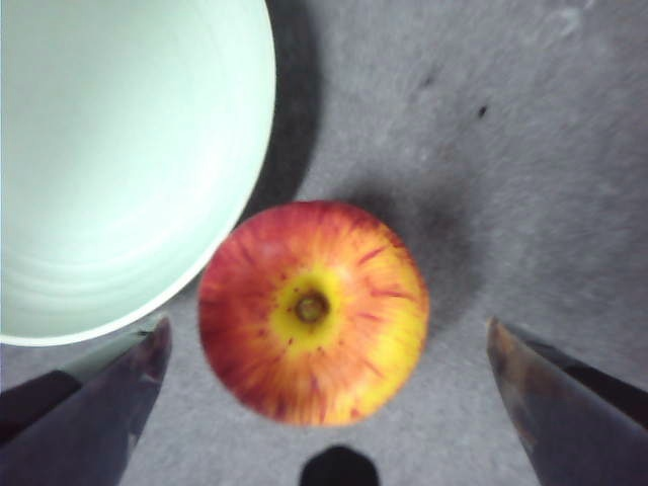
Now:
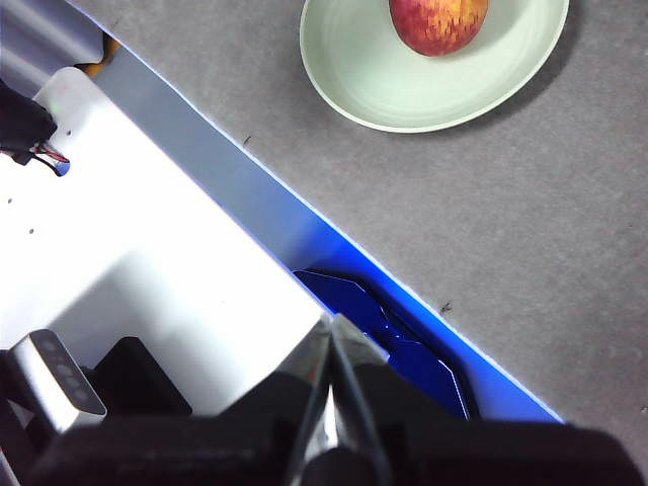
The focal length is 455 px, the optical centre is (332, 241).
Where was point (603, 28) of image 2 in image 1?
[353, 110]
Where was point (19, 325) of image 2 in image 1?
out of view
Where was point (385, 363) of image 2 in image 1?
on the gripper
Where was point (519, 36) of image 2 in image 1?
[219, 131]
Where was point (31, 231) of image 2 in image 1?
out of view
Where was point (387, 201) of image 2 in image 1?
hidden
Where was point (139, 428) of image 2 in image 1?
on the gripper
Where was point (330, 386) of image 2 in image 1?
on the gripper
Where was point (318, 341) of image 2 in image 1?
on the gripper
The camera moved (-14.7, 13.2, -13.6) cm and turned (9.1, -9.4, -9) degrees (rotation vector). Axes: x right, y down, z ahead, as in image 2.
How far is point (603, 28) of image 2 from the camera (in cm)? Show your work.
In image 1: (353, 110)
Lens distortion: small
With the camera's turn undone = (353, 110) rotated by (-9.1, 9.4, 9) degrees = (442, 194)
Parallax in y = 194 - 28 = 166 px
Pixels from centre = 194 - 241 = -47 px
Depth = (focal length × move down - pixels from centre × move ahead) / parallax = (455 × 13.2 - (-47) × (-13.6)) / 166 = (6006 - 639.2) / 166 = 5366.8 / 166 = 32.3 cm
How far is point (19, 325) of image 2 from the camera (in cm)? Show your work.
In image 1: out of view, so can't triangulate
Depth by eye ≈ 42.9 cm
